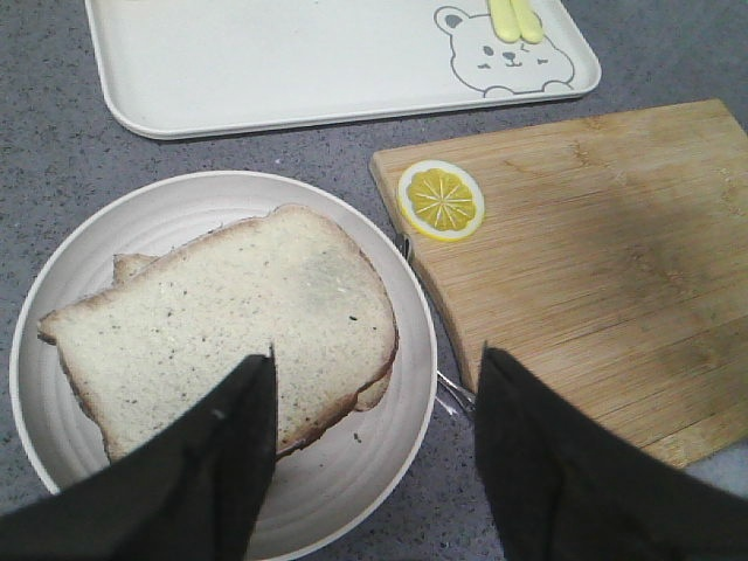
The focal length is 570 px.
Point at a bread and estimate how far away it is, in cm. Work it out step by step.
Pixel: (282, 281)
Edges: (95, 421), (377, 278)
Size in pixels = √((377 − 95)² + (421 − 278)²) = 316 px
Real size ≈ 13.6 cm
Depth = focal length × real size ÷ size in pixels = 570 × 13.6 ÷ 316 = 24.5 cm
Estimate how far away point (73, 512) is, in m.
0.066
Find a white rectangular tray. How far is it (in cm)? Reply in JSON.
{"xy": [191, 67], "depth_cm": 38.4}
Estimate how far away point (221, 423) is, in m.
0.088
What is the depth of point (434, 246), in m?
0.347
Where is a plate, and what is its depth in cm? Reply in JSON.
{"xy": [329, 485], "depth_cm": 27.9}
